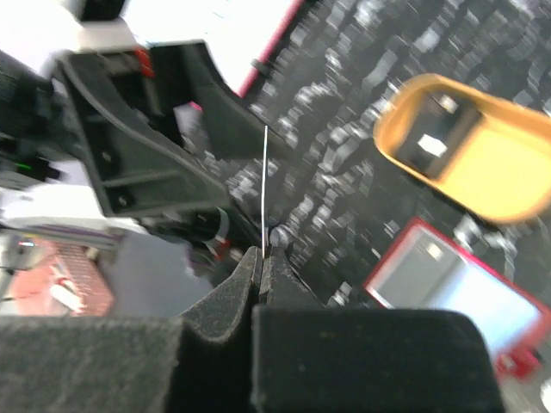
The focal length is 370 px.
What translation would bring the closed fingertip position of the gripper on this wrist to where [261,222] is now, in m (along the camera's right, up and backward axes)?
(-0.017, -0.006, -0.435)

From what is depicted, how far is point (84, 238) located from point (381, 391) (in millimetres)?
939

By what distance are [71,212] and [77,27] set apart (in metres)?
0.338

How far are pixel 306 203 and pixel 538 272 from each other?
0.288m

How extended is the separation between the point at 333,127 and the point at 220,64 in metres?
0.256

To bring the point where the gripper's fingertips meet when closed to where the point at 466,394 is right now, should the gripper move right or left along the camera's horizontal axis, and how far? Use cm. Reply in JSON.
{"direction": "right", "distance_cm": 1.9}

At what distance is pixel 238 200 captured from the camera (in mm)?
632

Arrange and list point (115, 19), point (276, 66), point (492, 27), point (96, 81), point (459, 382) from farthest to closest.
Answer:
point (276, 66) > point (492, 27) > point (115, 19) > point (96, 81) > point (459, 382)

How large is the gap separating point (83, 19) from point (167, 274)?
0.547m

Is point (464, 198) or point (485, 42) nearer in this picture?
point (464, 198)

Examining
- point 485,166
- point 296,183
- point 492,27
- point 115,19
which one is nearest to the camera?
point 115,19

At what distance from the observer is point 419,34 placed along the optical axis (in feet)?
1.548

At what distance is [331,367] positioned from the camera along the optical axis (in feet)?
0.099

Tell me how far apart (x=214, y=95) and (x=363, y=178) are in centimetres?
24.8

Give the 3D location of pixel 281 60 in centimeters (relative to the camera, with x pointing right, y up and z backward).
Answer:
(1.0, 25.0, -64.2)

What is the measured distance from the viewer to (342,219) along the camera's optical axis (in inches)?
19.01

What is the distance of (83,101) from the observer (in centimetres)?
21.4

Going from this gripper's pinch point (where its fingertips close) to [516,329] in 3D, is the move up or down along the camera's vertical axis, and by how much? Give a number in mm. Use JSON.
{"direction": "down", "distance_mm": 90}

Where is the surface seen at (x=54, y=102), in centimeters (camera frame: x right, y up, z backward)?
(-16.3, 7.7, -27.8)

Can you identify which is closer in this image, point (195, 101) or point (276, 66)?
point (195, 101)

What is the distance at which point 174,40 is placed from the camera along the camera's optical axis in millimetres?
640

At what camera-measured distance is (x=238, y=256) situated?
597 millimetres

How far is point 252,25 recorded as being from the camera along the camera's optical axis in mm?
636

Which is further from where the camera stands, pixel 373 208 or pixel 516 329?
pixel 373 208

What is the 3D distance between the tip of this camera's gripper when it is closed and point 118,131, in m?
0.131

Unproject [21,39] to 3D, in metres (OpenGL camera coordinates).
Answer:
(-0.406, 0.267, -0.601)

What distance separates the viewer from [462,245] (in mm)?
378
